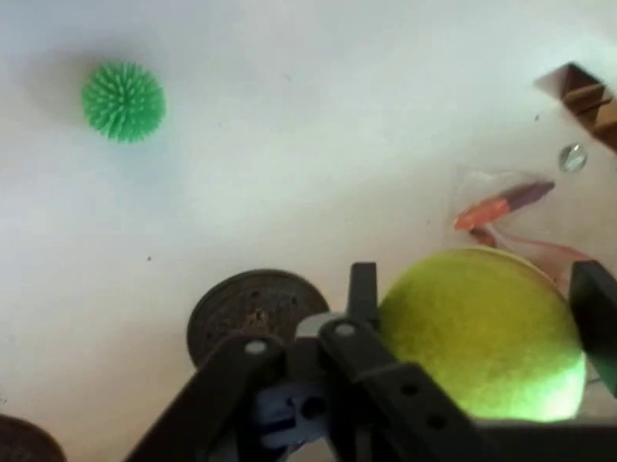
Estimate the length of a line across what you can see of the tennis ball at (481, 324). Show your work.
Physical size ≈ 5.5 cm
Edges: (410, 268), (580, 402)
Apparent size = √((580 - 410)² + (402 - 268)²) = 216 px
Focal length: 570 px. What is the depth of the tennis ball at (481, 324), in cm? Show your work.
Depth = focal length · physical size / apparent size = 570 · 5.5 / 216 = 14.5 cm
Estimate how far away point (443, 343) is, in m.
0.14
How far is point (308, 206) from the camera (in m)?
0.35
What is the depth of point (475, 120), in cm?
35.4
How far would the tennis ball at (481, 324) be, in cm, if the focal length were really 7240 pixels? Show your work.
Depth = focal length · physical size / apparent size = 7240 · 5.5 / 216 = 184.4 cm
